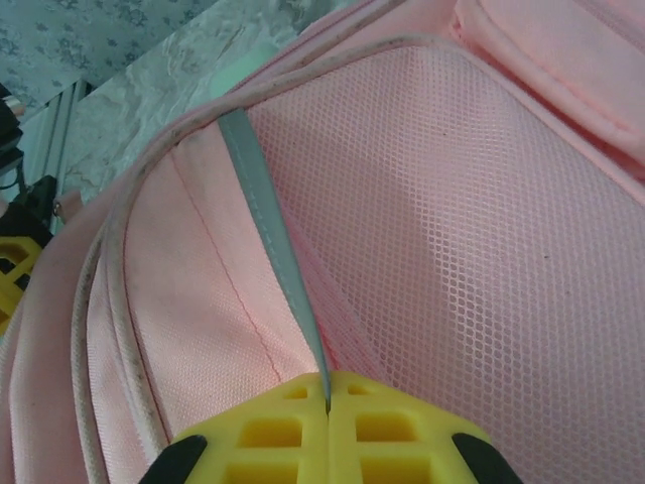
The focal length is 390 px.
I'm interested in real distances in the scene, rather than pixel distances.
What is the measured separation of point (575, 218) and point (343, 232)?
72 millimetres

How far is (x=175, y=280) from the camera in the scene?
130mm

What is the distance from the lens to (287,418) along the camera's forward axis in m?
0.071

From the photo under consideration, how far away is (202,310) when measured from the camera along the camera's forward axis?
125mm

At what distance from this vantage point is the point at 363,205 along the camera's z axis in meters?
0.133

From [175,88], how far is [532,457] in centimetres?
48.5

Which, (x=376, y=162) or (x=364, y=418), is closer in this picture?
(x=364, y=418)

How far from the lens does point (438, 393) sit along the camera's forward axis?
0.364 feet

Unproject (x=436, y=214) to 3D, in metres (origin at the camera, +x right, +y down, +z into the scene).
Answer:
(0.037, -0.009, 0.130)

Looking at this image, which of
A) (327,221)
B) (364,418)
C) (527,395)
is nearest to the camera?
(364,418)

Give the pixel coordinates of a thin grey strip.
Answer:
(264, 228)

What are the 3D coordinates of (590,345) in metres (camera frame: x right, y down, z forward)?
(0.074, 0.029, 0.109)

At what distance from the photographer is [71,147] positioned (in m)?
0.515

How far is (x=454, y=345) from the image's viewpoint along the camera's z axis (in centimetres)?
11.5

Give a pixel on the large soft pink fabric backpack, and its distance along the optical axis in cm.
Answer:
(474, 203), 12.8 cm

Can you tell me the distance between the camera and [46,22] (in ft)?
1.763

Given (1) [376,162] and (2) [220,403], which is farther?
(1) [376,162]
